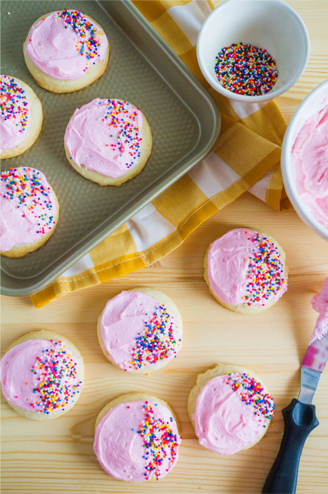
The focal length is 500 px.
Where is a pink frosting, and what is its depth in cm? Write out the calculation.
Location: (134, 438)
Edges: (94, 450), (178, 433)
Size in pixels = √((178 - 94)² + (450 - 433)²) = 86 px
Actual size ≈ 6.6 cm
Distance = focal length × actual size / size in pixels = 500 × 6.6 / 86 = 38.4 cm
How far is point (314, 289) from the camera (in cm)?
40.4
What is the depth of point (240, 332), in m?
0.400
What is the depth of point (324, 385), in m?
0.397
